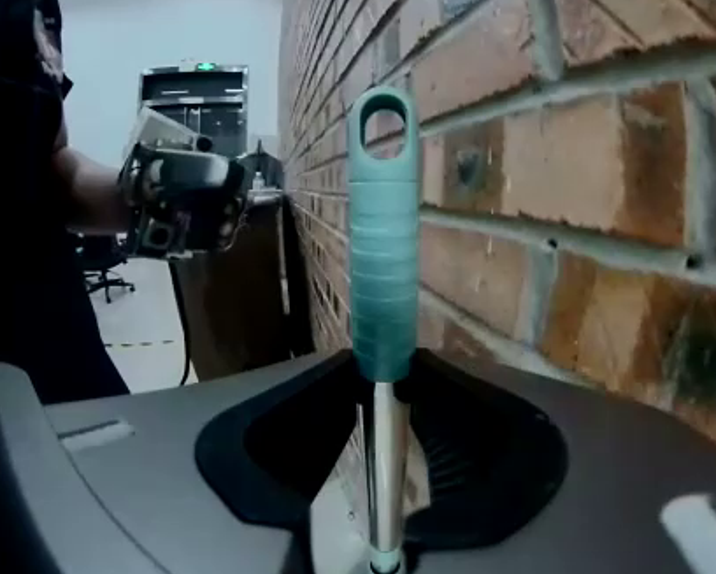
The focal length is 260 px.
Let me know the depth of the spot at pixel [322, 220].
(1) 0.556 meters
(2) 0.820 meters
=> 1
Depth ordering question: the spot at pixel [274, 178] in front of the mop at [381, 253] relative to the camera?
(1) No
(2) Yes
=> 1
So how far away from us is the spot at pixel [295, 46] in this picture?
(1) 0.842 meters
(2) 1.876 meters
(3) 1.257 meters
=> 1
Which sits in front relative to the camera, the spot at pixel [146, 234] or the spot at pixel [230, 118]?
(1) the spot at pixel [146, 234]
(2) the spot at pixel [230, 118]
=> 1
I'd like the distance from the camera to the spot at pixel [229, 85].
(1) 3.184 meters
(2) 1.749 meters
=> 1
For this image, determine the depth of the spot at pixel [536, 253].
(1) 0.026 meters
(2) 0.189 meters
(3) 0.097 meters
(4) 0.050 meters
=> 3
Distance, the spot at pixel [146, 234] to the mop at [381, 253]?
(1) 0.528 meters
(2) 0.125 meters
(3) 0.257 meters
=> 3
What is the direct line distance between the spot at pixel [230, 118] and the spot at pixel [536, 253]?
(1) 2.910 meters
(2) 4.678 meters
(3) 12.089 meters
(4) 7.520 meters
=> 2
